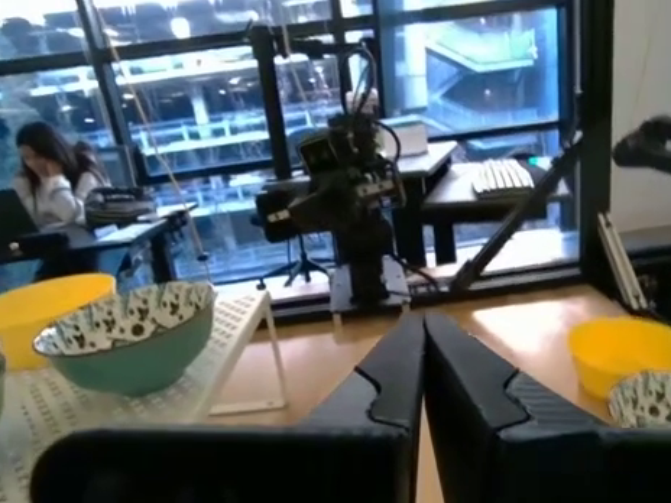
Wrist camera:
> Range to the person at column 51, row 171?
2148 mm.
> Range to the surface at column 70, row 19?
3000 mm.
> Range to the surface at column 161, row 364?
321 mm.
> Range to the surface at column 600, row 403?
455 mm.
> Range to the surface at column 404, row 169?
1200 mm.
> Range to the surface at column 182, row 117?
3167 mm.
